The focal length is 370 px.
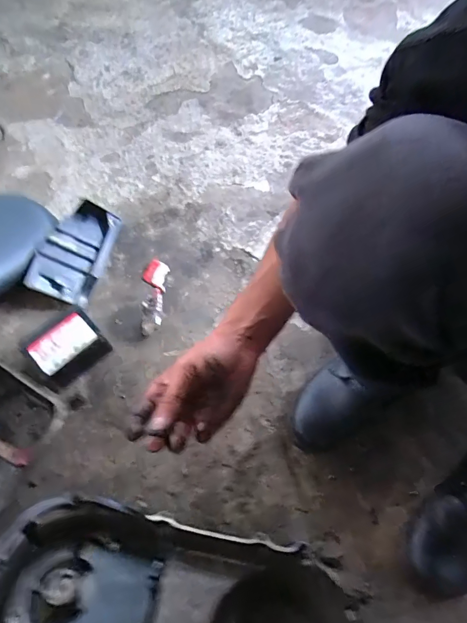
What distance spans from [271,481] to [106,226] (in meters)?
0.56

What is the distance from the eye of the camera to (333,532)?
49.5cm

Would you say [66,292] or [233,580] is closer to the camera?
[233,580]

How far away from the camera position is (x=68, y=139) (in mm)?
912

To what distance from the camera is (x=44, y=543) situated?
449 millimetres

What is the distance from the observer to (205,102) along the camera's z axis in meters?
0.95

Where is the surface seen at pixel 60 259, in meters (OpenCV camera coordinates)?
(-0.324, -0.097, 0.682)

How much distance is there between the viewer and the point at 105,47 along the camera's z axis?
1079mm

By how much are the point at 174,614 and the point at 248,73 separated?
1162mm

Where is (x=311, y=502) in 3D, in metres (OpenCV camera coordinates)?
(0.107, 0.263, 0.515)

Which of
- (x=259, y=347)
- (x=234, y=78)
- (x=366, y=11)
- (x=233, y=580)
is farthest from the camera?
(x=366, y=11)

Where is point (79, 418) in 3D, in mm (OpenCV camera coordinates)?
(-244, 169, 581)

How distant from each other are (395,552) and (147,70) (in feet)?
4.05

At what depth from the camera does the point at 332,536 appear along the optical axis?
493 mm

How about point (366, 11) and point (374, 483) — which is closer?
point (374, 483)

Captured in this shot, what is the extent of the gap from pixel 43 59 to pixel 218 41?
1.708 feet

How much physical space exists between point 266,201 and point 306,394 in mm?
430

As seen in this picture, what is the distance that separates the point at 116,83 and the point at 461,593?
4.217 feet

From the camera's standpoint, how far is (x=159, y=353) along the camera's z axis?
0.62 meters

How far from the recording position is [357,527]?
497 millimetres

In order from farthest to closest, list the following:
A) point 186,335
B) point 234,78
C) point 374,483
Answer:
point 234,78 → point 186,335 → point 374,483

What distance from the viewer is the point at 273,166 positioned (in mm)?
834

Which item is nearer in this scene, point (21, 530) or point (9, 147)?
point (21, 530)
